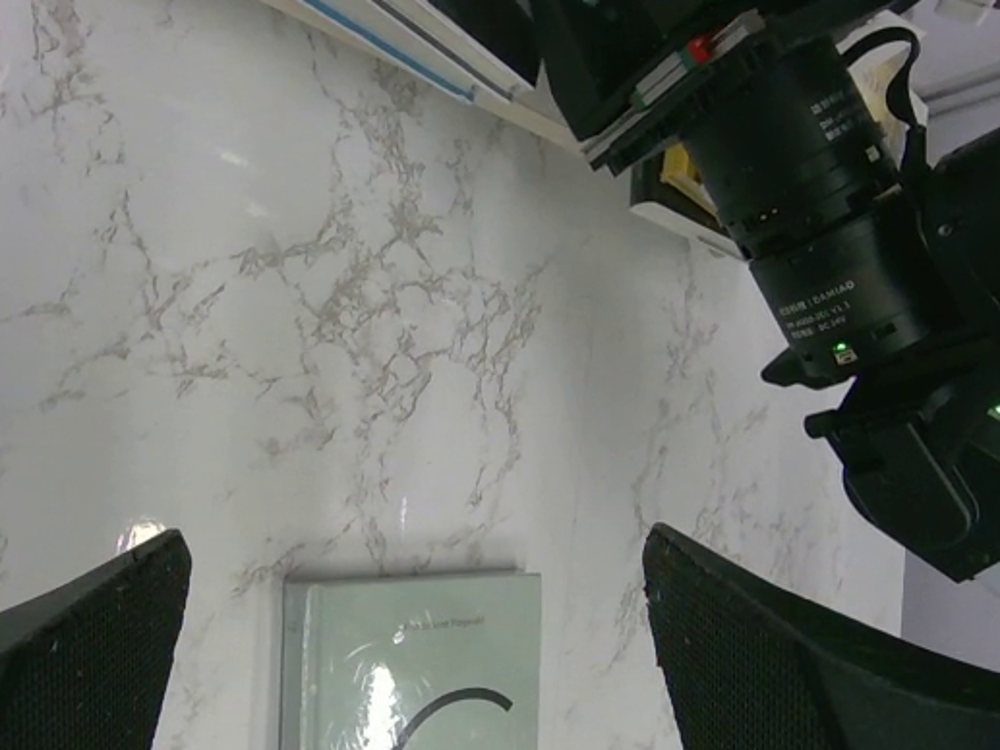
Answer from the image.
- the grey-green book near [407, 675] along-axis distance ahead of gripper: 6.5 cm
- sideways move to the grey-green book near [407, 675]: 0.5 cm to the left
